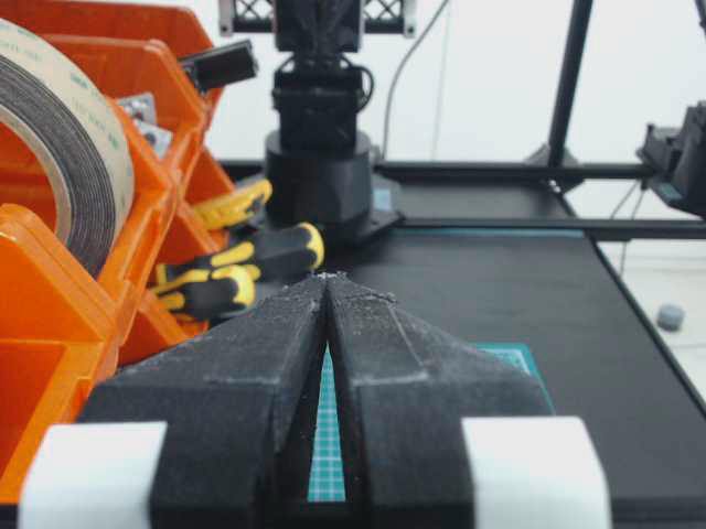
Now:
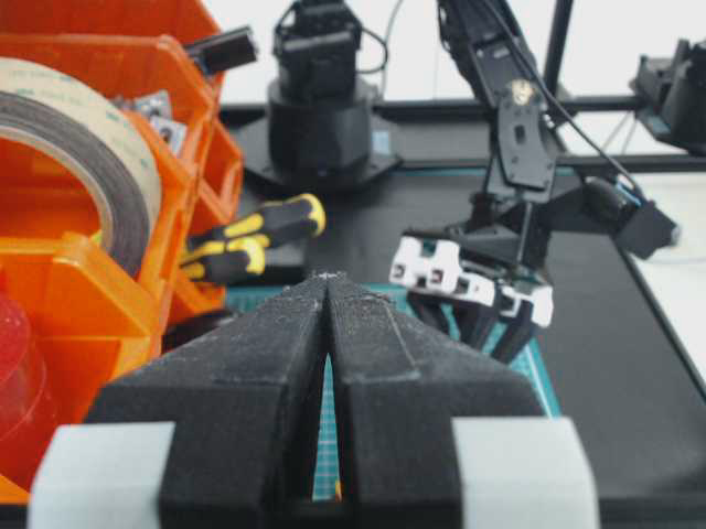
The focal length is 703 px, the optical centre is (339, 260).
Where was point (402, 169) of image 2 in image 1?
[404, 226]
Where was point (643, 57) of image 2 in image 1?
[650, 126]
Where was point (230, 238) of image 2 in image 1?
[215, 267]
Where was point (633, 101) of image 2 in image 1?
[642, 170]
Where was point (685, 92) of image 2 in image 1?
[696, 157]
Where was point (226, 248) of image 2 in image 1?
[211, 276]
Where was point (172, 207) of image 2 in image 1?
[147, 207]
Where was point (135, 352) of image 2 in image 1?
[82, 360]
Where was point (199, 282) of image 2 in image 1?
[178, 315]
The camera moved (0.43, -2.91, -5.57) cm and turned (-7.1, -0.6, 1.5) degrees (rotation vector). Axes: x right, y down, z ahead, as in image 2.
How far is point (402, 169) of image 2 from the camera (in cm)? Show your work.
Match in image 1: (404, 226)
Lens distortion: small
Corrected for the turn = (404, 226) rotated by (7.1, 0.6, -1.5) degrees = (410, 136)
Parallax in y = 136 - 169 = -33 px
Pixels from centre = 136 - 260 = -124 px
Depth = (focal length * move down - pixels from centre * move ahead) / parallax = (703 * (-2.91) - (-124) * (-5.57)) / (-33) = (-2045.73 - 690.68) / (-33) = -2736.41 / (-33) = 82.9 cm
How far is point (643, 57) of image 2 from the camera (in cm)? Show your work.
Match in image 1: (650, 126)
Lens distortion: small
Corrected for the turn = (650, 126) rotated by (7.1, 0.6, -1.5) degrees = (664, 24)
Parallax in y = 24 - 57 = -33 px
Pixels from centre = 24 - 260 = -236 px
Depth = (focal length * move down - pixels from centre * move ahead) / parallax = (703 * (-2.91) - (-236) * (-5.57)) / (-33) = (-2045.73 - 1314.52) / (-33) = -3360.25 / (-33) = 101.8 cm
